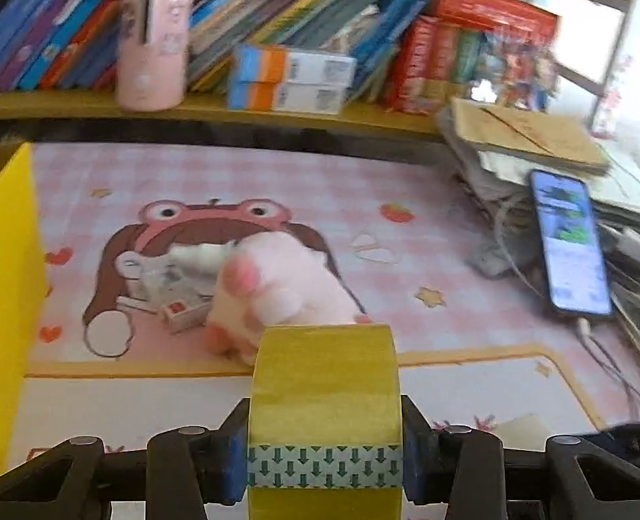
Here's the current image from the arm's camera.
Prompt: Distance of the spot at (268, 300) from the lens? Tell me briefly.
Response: It's roughly 27.5 centimetres from the lens.

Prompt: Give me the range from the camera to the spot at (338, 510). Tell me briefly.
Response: Estimated at 11.5 centimetres.

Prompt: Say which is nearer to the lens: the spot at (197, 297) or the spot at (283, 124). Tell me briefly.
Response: Pretty sure it's the spot at (197, 297).

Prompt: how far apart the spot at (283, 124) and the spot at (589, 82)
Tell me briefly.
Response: approx 47.4 centimetres

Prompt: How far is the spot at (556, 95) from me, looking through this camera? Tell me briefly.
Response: Around 70.2 centimetres.

